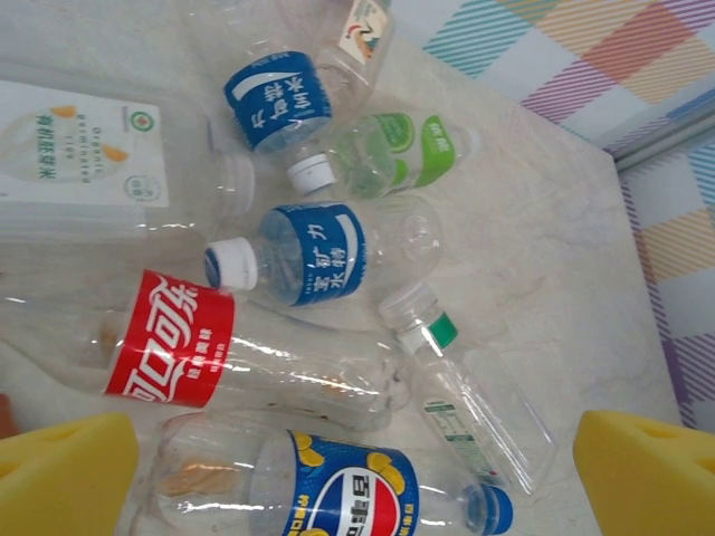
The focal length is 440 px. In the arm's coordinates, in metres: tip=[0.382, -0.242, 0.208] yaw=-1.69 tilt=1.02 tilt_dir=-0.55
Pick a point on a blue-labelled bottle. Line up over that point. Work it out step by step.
Blue-labelled bottle: pixel (313, 255)
Going straight down, the gripper lands at: (182, 453)
Offset right in the image: about 0.052 m
Offset up in the image: about 0.105 m
Image right, in the arm's axes = (cos(yaw), sin(yaw)) = (cos(-1.69), sin(-1.69)) = (-0.119, -0.993)
Image up, in the arm's axes = (-sin(yaw), cos(yaw)) = (0.993, -0.119)
Move = offset right * image right + offset up * image up = 0.052 * (-0.119, -0.993) + 0.105 * (0.993, -0.119) = (0.098, -0.064) m
New position = tip + move = (0.382, -0.242) + (0.098, -0.064) = (0.480, -0.306) m
Length of the move = sqrt(0.098^2 + (-0.064)^2) = 0.117 m
Already lined up (within 0.02 m)? 0.117 >= 0.02, so no
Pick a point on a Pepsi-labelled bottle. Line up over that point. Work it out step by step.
Pepsi-labelled bottle: pixel (346, 486)
Going straight down, the gripper lands at: (182, 453)
Offset right in the image: about 0.079 m
Offset up in the image: about -0.015 m
Image right, in the arm's axes = (cos(yaw), sin(yaw)) = (cos(-1.69), sin(-1.69)) = (-0.119, -0.993)
Image up, in the arm's axes = (-sin(yaw), cos(yaw)) = (0.993, -0.119)
Move = offset right * image right + offset up * image up = 0.079 * (-0.119, -0.993) + (-0.015) * (0.993, -0.119) = (-0.024, -0.077) m
New position = tip + move = (0.382, -0.242) + (-0.024, -0.077) = (0.358, -0.319) m
Length of the move = sqrt((-0.024)^2 + (-0.077)^2) = 0.081 m
Already lined up (within 0.02 m)? 0.081 >= 0.02, so no
